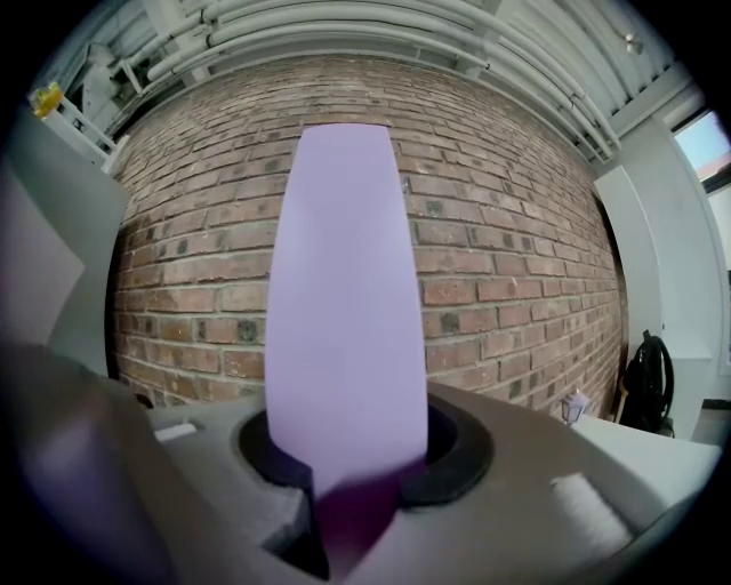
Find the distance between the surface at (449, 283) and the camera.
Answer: approximately 31.0 centimeters
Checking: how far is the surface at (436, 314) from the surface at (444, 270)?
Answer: approximately 8.8 centimeters
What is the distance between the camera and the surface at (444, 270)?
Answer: approximately 31.3 centimeters
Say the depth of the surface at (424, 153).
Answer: approximately 35.8 centimeters
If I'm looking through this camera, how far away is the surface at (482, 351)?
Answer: approximately 29.9 centimeters
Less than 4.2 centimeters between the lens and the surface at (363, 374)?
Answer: no
